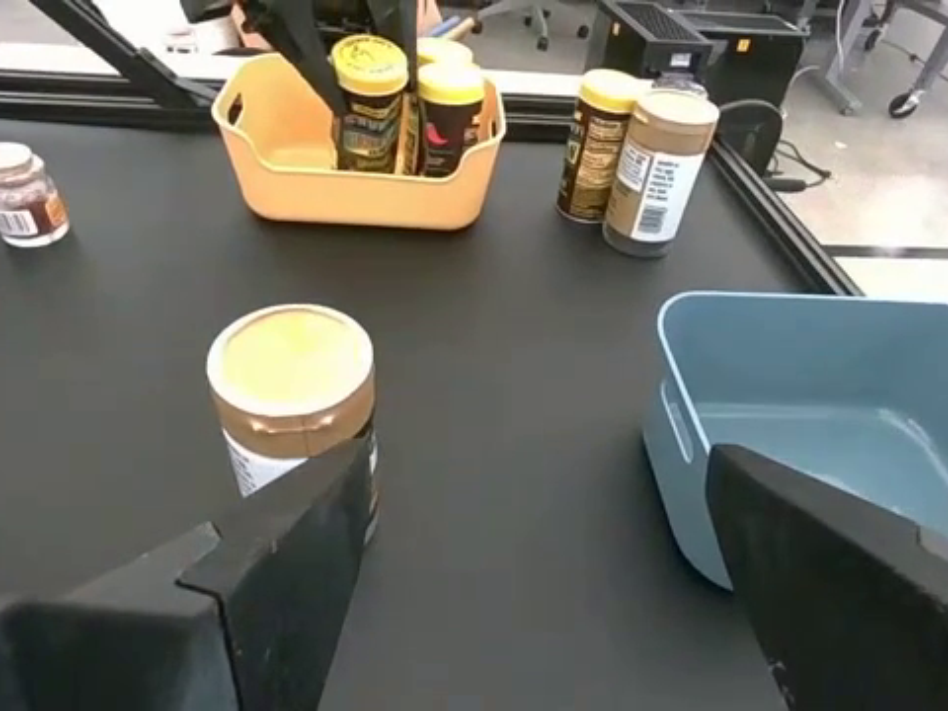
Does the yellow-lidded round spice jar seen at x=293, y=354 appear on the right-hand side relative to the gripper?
No.

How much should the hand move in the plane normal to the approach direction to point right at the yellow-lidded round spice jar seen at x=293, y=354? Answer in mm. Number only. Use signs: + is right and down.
[-79, 24]

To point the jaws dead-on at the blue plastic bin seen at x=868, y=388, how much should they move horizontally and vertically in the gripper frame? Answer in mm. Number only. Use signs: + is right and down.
[225, 98]

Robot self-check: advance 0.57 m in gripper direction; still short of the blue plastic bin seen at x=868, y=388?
No.

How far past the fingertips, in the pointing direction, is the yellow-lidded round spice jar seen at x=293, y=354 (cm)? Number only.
12.2

